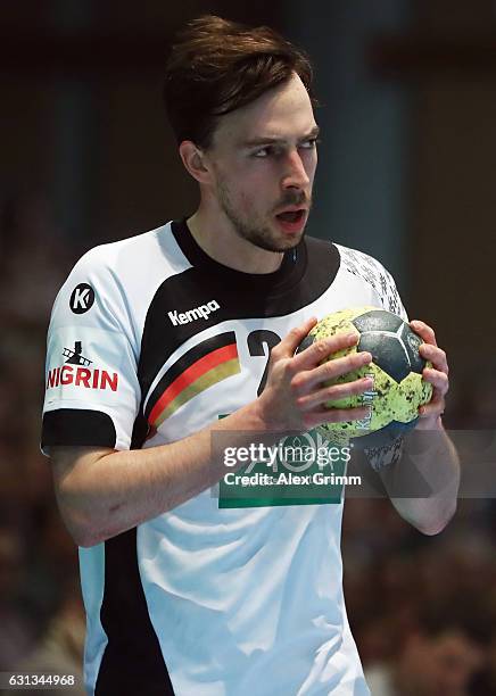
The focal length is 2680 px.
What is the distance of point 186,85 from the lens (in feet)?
19.8

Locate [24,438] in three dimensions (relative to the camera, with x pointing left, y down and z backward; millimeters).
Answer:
(949, 384, -11359)

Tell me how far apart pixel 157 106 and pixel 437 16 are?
5.52 ft

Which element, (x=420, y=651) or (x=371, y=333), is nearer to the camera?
(x=371, y=333)

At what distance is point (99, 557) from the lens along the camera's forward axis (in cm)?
583

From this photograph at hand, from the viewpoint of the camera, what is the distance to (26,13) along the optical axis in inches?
583

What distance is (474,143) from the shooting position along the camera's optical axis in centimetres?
1530

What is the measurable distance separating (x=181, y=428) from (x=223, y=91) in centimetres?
76

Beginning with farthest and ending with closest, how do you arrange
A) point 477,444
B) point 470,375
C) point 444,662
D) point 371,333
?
point 470,375 → point 444,662 → point 477,444 → point 371,333

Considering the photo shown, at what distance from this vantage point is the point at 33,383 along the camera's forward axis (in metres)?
11.9

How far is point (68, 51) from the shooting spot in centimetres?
1466

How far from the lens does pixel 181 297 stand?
5.89 m

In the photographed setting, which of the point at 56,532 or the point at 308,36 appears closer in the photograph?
the point at 56,532

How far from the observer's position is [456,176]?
50.0 ft

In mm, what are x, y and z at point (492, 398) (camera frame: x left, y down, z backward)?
(-1149, 238, -12602)

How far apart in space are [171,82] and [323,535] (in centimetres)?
112

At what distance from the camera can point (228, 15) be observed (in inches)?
567

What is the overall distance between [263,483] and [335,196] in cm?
872

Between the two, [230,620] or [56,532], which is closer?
[230,620]

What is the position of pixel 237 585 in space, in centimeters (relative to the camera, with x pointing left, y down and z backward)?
(2, 50, -565)

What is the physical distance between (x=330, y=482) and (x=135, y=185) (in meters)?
9.15

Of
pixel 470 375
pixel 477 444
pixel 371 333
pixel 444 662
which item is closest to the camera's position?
pixel 371 333

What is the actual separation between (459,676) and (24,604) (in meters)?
1.96
